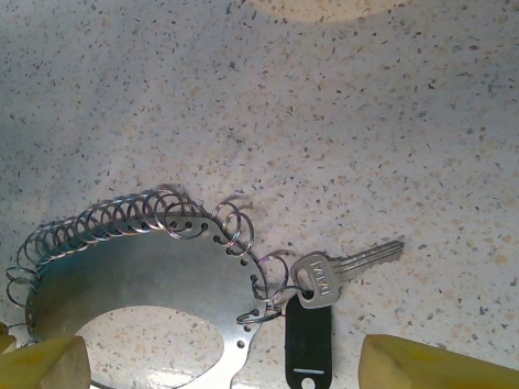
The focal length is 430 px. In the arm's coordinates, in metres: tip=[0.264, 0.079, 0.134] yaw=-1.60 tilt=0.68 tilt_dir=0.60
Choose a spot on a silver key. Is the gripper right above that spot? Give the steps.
Silver key: at (327, 275)
Where the gripper would land: (334, 286)
Error right in the picture ≈ -0.003 m
Error up in the picture ≈ 0.005 m
Picture right, in the arm's axes = (cos(yaw), sin(yaw)) = (cos(-1.60), sin(-1.60)) = (-0.029, -1.000)
Picture up, in the arm's axes = (-sin(yaw), cos(yaw)) = (1.000, -0.029)
Move = error right * picture right + error up * picture up = -0.003 * (-0.029, -1.000) + 0.005 * (1.000, -0.029) = (0.005, 0.003) m
Target = tip + move = (0.264, 0.079) + (0.005, 0.003) = (0.269, 0.082) m
Distance to move = sqrt(0.005^2 + 0.003^2) = 0.006 m
Lined up (within 0.02 m)? 0.006 < 0.02, so yes
